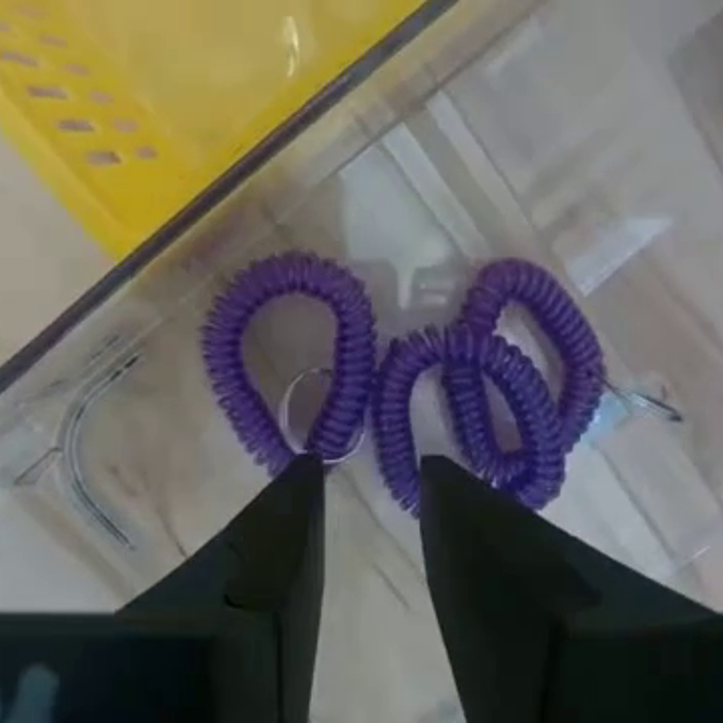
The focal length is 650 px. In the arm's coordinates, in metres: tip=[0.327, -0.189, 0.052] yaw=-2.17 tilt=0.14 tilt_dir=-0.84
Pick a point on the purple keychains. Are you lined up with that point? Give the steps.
Purple keychains: pixel (456, 392)
Spot straight below the gripper: (344, 392)
Error right in the picture ≈ 0.028 m
Error up in the picture ≈ 0.000 m
Picture right, in the arm's axes = (cos(yaw), sin(yaw)) = (cos(-2.17), sin(-2.17)) = (-0.564, -0.826)
Picture up, in the arm's axes = (-sin(yaw), cos(yaw)) = (0.826, -0.564)
Move = error right × picture right + error up × picture up = 0.028 × (-0.564, -0.826) + 0.000 × (0.826, -0.564) = (-0.016, -0.023) m
New position = tip + move = (0.327, -0.189) + (-0.016, -0.023) = (0.311, -0.212) m
Distance to move = √((-0.016)² + (-0.023)²) = 0.028 m
Lined up (within 0.02 m)? 0.028 ≥ 0.02, so no
